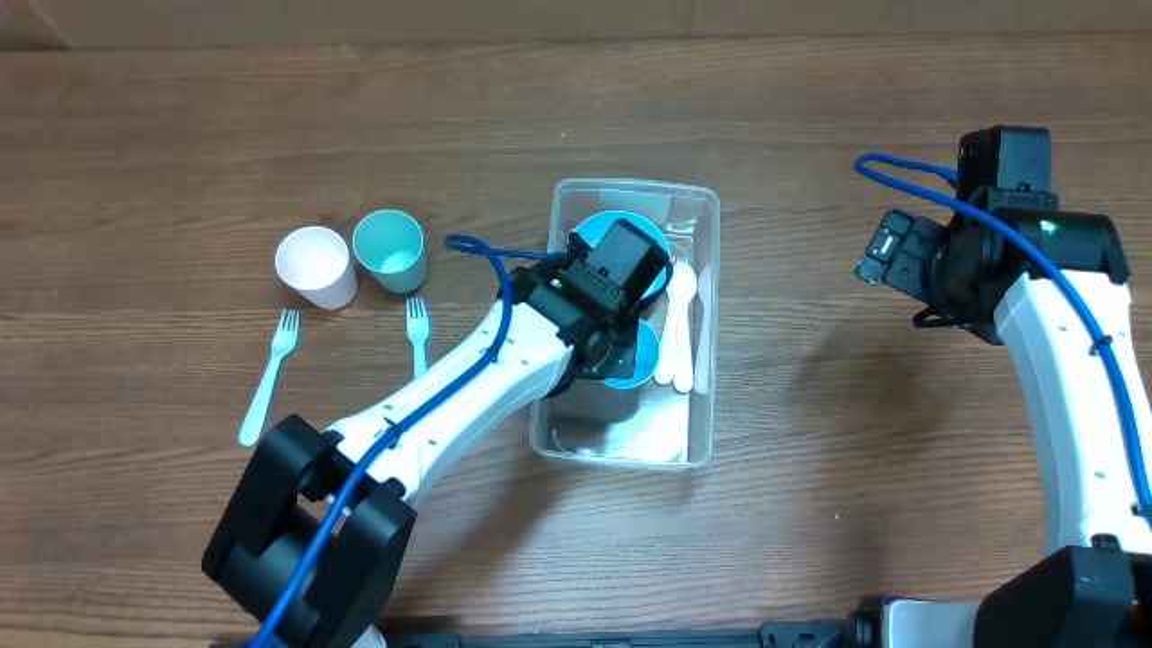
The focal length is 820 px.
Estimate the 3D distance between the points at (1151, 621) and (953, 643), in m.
0.141
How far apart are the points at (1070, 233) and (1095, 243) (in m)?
0.016
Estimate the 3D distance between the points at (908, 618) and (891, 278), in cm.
27.9
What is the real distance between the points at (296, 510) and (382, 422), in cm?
7.8
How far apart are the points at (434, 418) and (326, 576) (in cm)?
10.4
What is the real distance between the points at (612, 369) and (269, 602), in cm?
38.5
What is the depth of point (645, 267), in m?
0.664
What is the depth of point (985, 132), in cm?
60.6
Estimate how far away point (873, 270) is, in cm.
73.7
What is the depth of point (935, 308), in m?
0.708
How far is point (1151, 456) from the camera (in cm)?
44.1
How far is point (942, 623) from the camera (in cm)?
58.9
